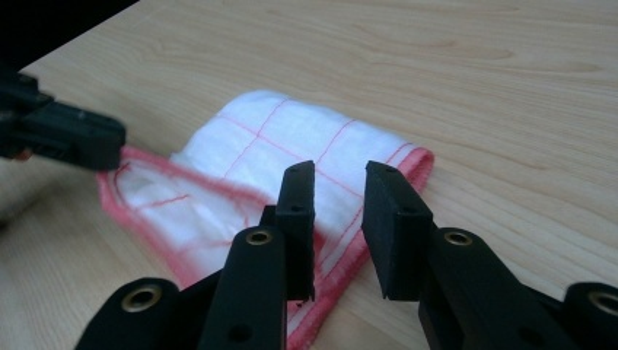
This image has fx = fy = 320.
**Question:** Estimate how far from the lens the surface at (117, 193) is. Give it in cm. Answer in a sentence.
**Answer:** From where the picture was taken, the surface at (117, 193) is about 18.1 centimeters away.

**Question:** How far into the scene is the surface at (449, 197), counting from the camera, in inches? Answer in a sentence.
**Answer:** Along the camera's viewing axis, the surface at (449, 197) is 6.6 inches out.

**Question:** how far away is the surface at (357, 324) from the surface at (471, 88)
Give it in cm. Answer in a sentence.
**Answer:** The straight-line distance between the surface at (471, 88) and the surface at (357, 324) is 17.0 centimeters.

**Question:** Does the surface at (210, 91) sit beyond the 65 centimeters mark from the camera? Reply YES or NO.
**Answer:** NO.

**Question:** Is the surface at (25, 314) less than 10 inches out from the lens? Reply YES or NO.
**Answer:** YES.

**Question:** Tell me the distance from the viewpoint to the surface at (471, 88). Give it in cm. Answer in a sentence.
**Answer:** The camera is separated from the surface at (471, 88) by 21.3 centimeters.

